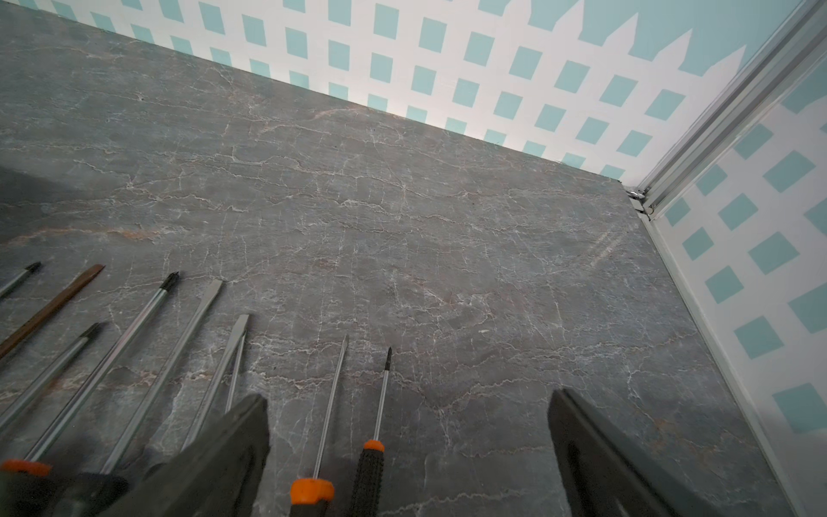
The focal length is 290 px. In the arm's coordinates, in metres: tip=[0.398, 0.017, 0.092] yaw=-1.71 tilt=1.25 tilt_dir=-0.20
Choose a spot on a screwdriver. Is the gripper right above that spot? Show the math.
Screwdriver: at (371, 460)
Spot straight below the gripper: (383, 462)
Gap right in the image ≈ -0.006 m
Gap up in the image ≈ 0.000 m
Image right, in the arm's axes = (cos(yaw), sin(yaw)) = (cos(-1.71), sin(-1.71)) = (-0.139, -0.990)
Image up, in the arm's axes = (-sin(yaw), cos(yaw)) = (0.990, -0.139)
Move = gap right × image right + gap up × image up = -0.006 × (-0.139, -0.990) + 0.000 × (0.990, -0.139) = (0.001, 0.006) m
Goal = tip + move = (0.398, 0.017) + (0.001, 0.006) = (0.399, 0.023) m
Length of the move = √(0.001² + 0.006²) = 0.006 m
Lined up (within 0.02 m)? 0.006 < 0.02, so yes
